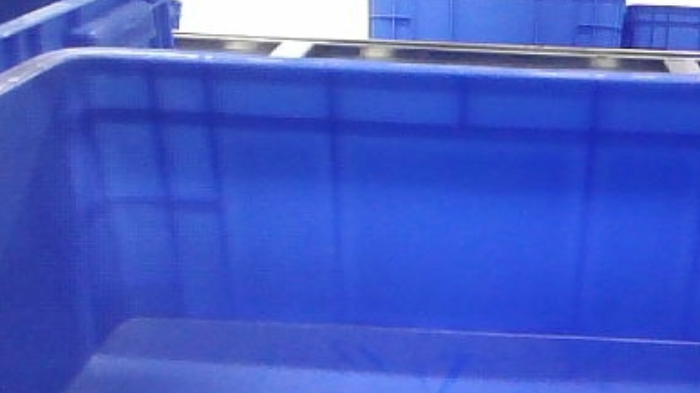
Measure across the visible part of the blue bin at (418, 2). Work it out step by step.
Real size ≈ 42.3 cm
Edges: (370, 1), (623, 11)
Size in the image = √((623 − 370)² + (11 − 1)²) = 253 px
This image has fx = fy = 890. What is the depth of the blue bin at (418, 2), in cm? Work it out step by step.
Distance = focal length × real size / size in the image = 890 × 42.3 / 253 = 148.8 cm
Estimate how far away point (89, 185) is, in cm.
47.9
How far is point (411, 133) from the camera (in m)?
0.47
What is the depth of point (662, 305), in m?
0.52
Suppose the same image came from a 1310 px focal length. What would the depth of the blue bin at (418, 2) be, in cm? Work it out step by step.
Distance = focal length × real size / size in the image = 1310 × 42.3 / 253 = 219.0 cm
